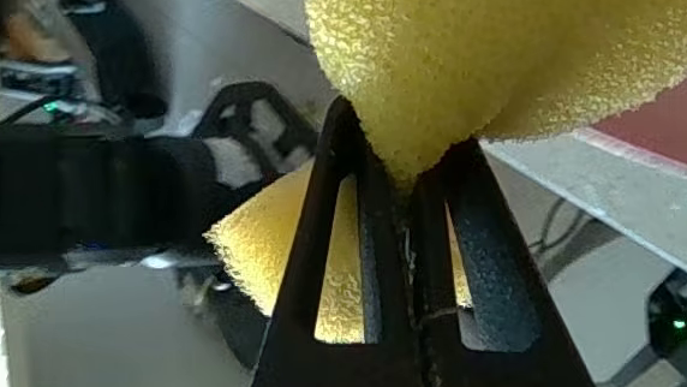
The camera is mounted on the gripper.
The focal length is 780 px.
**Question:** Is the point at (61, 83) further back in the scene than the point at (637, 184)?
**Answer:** Yep

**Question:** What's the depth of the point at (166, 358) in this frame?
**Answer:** 1.86 m

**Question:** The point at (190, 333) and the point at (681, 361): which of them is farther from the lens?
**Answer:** The point at (190, 333)

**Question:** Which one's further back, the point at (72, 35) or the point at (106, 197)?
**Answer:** The point at (72, 35)

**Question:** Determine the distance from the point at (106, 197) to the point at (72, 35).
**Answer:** 2.02 m

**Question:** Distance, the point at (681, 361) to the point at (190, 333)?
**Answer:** 1.22 m

